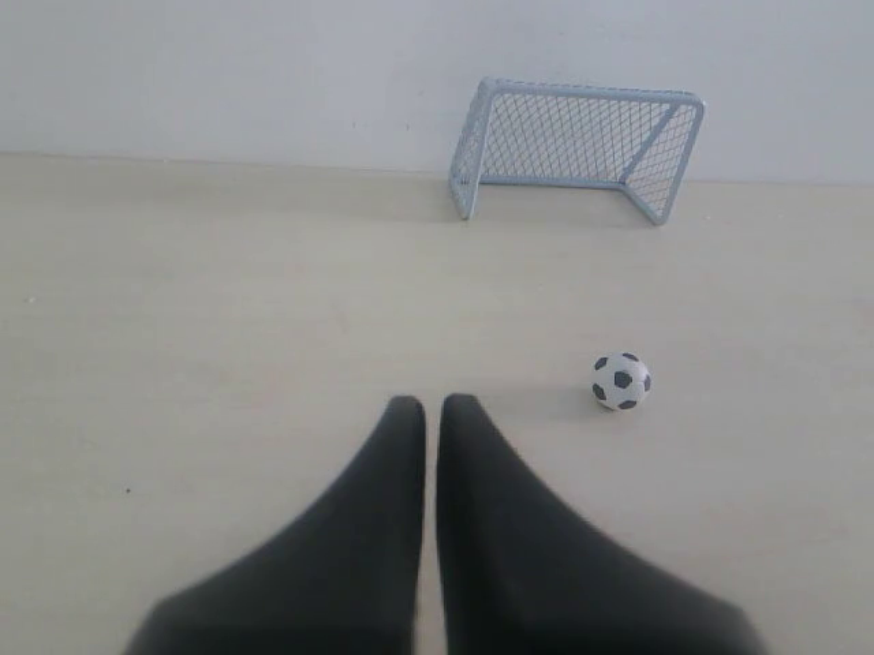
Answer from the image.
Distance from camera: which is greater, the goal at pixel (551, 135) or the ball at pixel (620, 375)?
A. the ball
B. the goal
B. the goal
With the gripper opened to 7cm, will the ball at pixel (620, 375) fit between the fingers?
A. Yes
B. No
A. Yes
